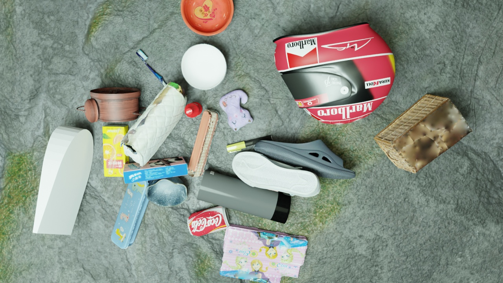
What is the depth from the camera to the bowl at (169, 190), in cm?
95.5
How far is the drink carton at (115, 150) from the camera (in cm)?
95.1
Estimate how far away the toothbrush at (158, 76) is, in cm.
93.9
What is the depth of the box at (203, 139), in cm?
96.3
